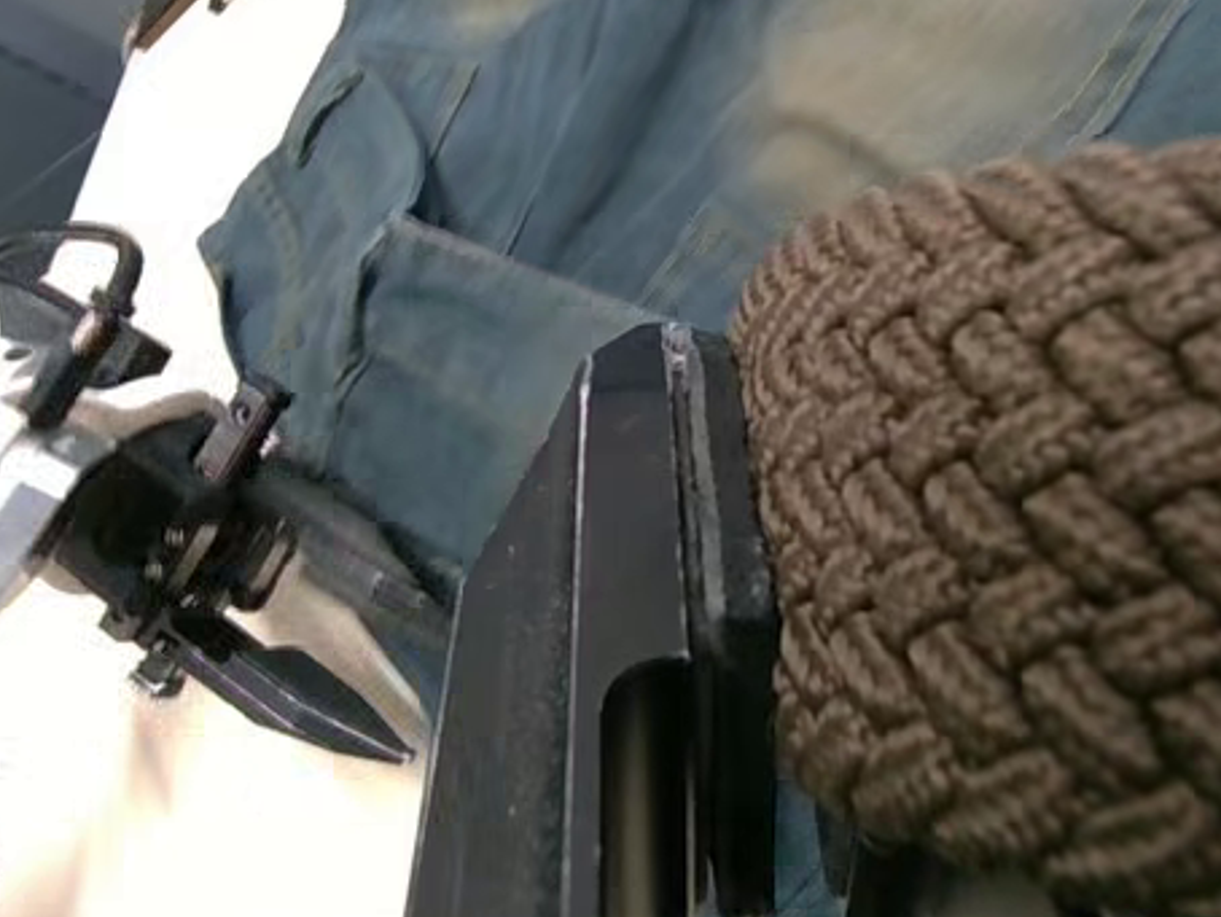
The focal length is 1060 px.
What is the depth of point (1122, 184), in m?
0.06
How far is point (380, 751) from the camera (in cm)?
27.6
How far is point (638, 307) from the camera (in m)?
0.31
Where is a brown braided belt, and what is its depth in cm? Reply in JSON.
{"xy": [1147, 450], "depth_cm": 5.5}
